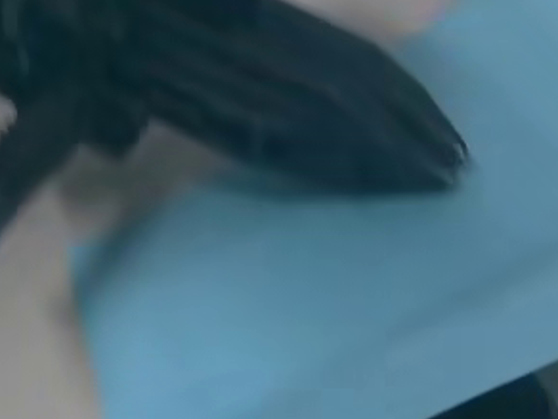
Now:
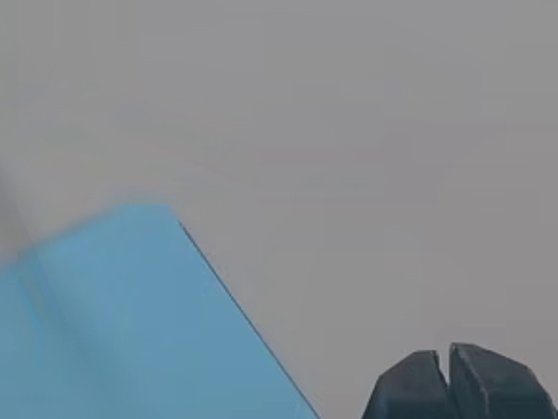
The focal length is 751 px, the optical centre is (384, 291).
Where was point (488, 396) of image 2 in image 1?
on the gripper
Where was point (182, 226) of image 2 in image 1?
out of view
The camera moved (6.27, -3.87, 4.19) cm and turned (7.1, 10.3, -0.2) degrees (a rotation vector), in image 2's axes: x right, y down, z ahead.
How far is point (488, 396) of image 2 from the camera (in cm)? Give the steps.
In image 1: it moves with the camera, so can't triangulate
Estimated depth ≈ 7.7 cm
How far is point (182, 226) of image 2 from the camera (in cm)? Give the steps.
In image 1: out of view, so can't triangulate
Estimated depth ≈ 15.9 cm
